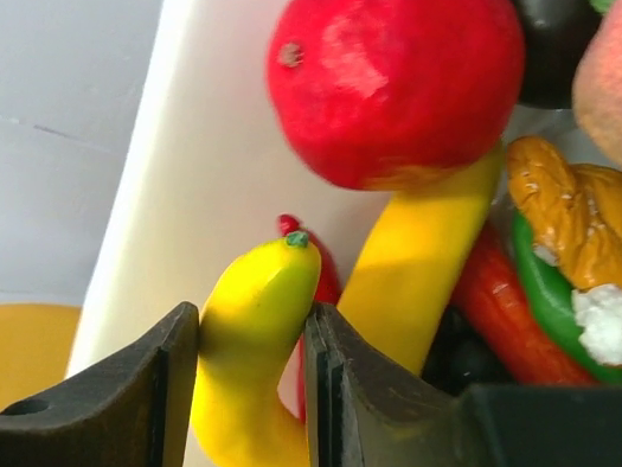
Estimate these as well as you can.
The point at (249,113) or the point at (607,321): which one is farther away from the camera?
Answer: The point at (249,113).
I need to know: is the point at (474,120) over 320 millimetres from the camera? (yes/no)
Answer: no
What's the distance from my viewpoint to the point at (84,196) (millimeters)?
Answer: About 416 millimetres.
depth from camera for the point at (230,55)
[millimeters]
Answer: It's 174 millimetres away.
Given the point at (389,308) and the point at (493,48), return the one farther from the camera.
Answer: The point at (389,308) is more distant.
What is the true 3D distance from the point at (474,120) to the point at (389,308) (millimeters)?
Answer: About 66 millimetres apart.
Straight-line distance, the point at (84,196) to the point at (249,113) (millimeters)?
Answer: Close to 284 millimetres.
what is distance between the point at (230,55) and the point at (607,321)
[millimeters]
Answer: My estimate is 141 millimetres.
